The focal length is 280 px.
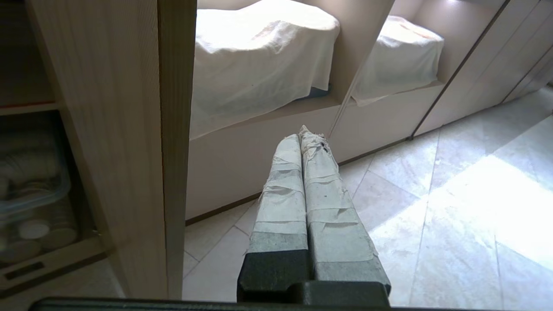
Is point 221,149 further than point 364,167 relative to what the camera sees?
No

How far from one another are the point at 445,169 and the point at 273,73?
1239mm

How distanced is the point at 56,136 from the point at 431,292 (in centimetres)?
130.1

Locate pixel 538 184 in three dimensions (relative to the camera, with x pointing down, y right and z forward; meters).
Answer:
(0.170, 1.607, 1.705)

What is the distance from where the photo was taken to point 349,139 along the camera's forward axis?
1.250 meters

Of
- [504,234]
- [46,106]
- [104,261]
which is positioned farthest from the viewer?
[504,234]

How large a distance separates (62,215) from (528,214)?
2.034 metres

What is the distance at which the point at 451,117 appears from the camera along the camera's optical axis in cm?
186.5

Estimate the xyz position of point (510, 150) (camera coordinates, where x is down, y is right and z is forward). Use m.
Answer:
(-0.046, 1.597, 1.903)

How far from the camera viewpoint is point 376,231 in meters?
1.133

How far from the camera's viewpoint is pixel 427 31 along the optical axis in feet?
4.274

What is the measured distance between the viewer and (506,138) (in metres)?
2.011

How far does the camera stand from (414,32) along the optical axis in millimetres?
1247

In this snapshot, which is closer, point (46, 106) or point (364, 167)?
point (46, 106)

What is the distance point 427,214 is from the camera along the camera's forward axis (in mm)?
1271

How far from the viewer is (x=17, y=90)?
1.819 feet

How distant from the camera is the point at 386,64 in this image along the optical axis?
114.0 centimetres

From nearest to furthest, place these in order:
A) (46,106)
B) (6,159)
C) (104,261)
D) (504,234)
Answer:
(46,106), (6,159), (104,261), (504,234)

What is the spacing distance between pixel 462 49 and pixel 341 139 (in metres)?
0.761

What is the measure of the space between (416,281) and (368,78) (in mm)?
781

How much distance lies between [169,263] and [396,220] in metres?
1.152

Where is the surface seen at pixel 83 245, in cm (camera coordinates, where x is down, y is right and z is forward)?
(24.3, -53.2, 74.8)

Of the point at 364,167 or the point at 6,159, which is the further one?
the point at 364,167
